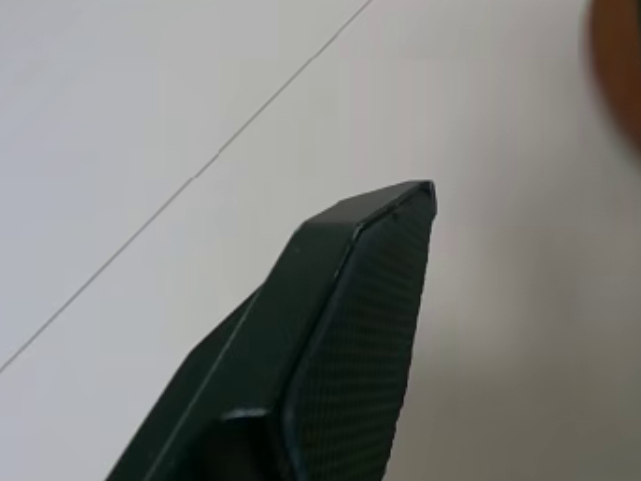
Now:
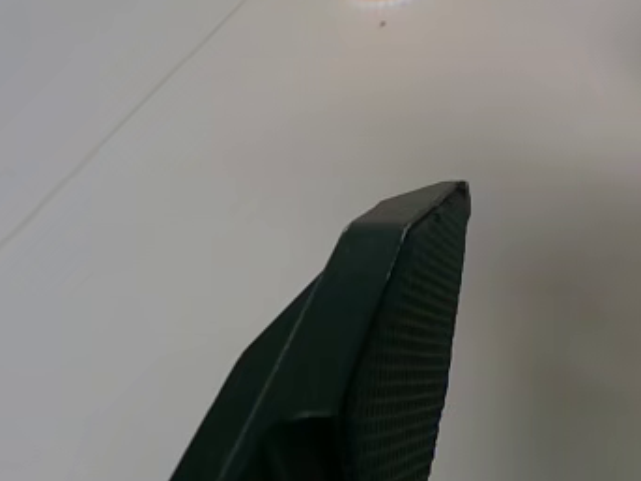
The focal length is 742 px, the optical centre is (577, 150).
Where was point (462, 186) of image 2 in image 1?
on the gripper
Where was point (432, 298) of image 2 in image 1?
on the gripper
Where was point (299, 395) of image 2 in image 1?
on the gripper
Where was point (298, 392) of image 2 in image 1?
on the gripper
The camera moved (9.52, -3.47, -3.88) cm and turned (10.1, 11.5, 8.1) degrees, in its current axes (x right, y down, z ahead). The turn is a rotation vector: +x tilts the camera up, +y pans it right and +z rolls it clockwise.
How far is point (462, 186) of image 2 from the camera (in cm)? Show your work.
Match in image 1: it moves with the camera, so can't triangulate
Depth ≈ 10.6 cm
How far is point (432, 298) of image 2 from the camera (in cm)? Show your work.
Match in image 1: it moves with the camera, so can't triangulate
Depth ≈ 8.4 cm
